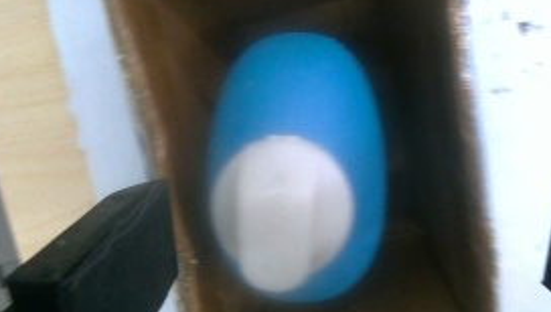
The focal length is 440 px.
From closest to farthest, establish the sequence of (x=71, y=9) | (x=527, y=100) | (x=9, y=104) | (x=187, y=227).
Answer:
(x=187, y=227), (x=527, y=100), (x=71, y=9), (x=9, y=104)

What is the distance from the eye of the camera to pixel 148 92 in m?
0.14

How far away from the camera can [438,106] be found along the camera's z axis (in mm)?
149

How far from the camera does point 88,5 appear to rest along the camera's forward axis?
0.31m

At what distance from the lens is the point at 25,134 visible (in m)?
0.34

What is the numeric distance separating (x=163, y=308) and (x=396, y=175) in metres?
0.19

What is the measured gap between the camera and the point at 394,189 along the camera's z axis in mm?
279

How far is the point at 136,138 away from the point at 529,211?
26.9cm

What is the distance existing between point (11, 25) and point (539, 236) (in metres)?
0.39

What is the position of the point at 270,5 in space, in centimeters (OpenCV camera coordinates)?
(-0.2, -8.3, 24.5)

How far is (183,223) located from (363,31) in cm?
18.9

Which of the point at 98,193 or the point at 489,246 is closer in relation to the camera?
the point at 489,246

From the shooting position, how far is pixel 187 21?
18.7 centimetres

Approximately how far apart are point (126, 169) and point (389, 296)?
0.702ft

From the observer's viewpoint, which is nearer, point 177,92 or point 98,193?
point 177,92

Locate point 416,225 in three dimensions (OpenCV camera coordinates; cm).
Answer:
(8.7, 4.3, 26.2)

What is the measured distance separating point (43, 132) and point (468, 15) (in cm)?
30.7

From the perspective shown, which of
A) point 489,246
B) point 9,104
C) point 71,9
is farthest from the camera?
point 9,104

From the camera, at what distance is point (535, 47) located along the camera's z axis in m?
0.26

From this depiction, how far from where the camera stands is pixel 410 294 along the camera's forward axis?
0.562 feet

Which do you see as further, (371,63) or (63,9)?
(63,9)

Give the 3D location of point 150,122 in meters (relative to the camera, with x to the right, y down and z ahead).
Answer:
(-0.038, -0.010, 0.139)

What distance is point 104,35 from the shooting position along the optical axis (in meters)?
0.31
